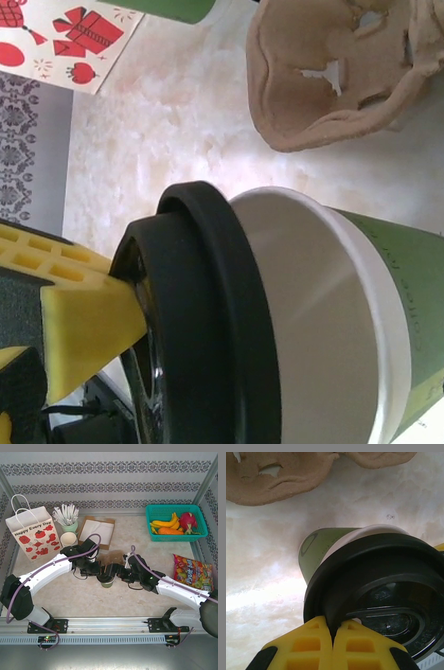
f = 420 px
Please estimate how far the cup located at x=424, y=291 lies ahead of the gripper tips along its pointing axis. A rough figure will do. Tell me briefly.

The cup located at x=424, y=291: 3cm.

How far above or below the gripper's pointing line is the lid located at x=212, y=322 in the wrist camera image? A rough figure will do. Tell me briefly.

Around 1cm up, I think.

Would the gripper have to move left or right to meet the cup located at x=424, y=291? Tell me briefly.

Should be right.

